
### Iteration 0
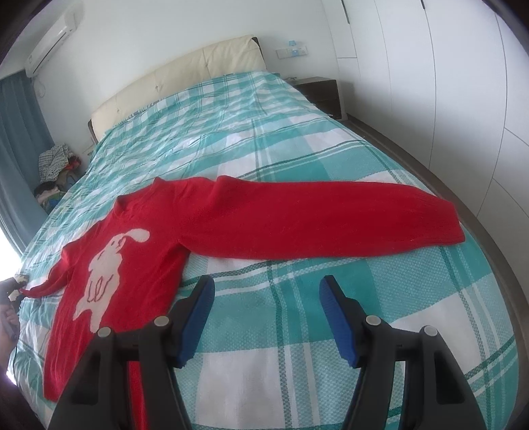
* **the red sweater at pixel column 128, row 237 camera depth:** 33.2 centimeters.

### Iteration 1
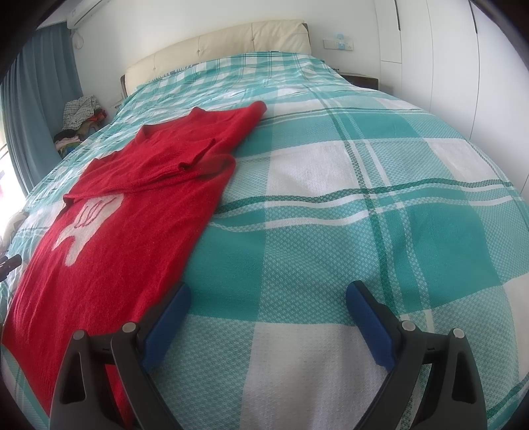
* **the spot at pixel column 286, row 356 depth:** 7.6 centimeters.
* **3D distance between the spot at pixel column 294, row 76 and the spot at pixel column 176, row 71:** 100.2 centimeters.
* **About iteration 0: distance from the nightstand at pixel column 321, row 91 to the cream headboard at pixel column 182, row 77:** 103.5 centimeters.
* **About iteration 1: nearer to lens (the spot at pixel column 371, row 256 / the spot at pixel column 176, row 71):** The spot at pixel column 371, row 256.
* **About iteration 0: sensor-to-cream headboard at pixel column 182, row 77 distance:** 125.1 centimeters.
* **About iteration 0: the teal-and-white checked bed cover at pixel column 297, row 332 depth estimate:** 15.6 centimeters.
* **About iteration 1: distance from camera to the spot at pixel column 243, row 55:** 101.2 centimeters.
